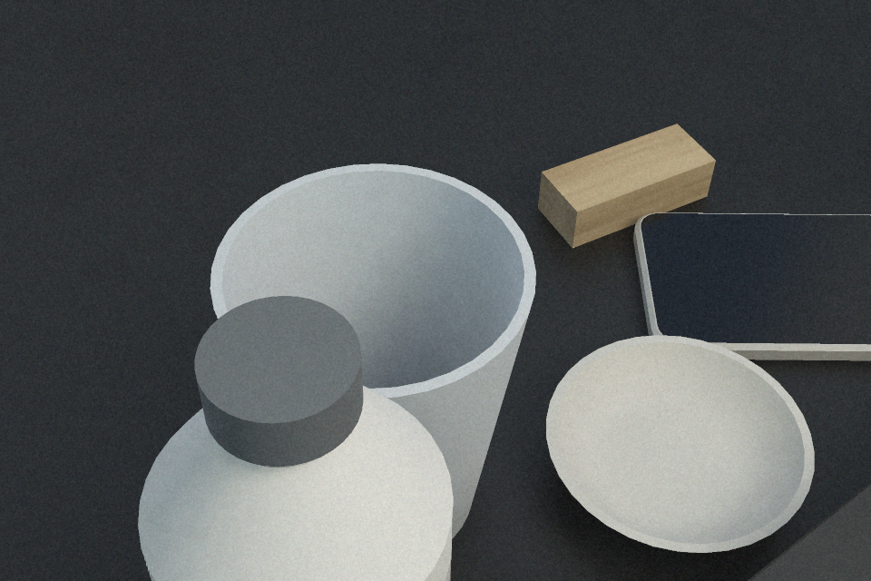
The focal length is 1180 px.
Along the camera's viewing axis, the surface at (783,493) is 362 millimeters out.
The bowl at (680,444) sits 385 millimeters from the camera.
From the lens, the block at (624,184) is about 449 millimeters away.
The surface at (611,512) has a depth from the camera of 361 millimeters.
The z-distance from the camera to the surface at (163,540) is 233 millimeters.
